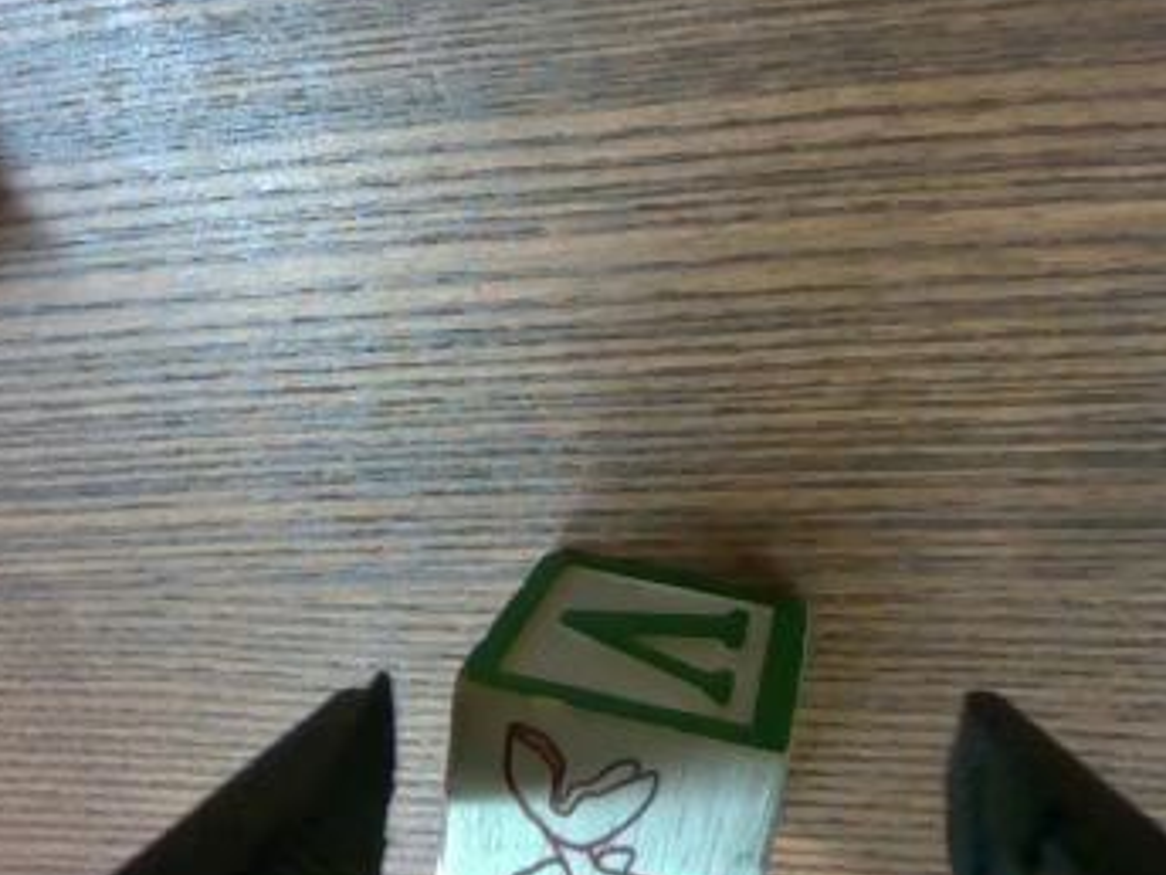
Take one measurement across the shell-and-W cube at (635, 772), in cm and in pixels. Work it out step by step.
Real size: about 2.9 cm
Opposite edges: (451, 743), (779, 796)
Apparent size = sqrt((779 - 451)^2 + (796 - 743)^2) = 332 px
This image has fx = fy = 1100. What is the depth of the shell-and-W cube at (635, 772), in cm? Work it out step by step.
Distance = focal length * real size / apparent size = 1100 * 2.9 / 332 = 9.6 cm
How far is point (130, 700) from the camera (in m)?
0.141
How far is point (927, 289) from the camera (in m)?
0.111
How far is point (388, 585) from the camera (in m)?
0.130
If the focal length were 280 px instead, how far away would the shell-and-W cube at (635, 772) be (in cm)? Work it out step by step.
Distance = focal length * real size / apparent size = 280 * 2.9 / 332 = 2.4 cm
